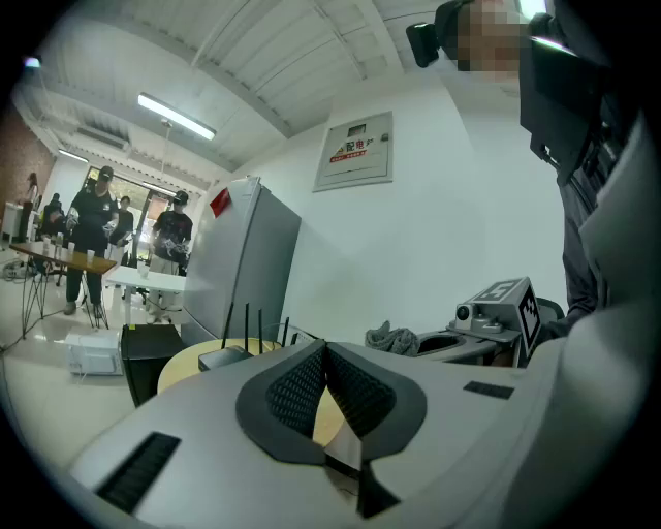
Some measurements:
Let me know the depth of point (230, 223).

71.6 cm

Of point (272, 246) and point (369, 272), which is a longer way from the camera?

point (272, 246)

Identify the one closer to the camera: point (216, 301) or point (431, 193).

point (431, 193)

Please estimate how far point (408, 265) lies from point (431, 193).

33.5 cm

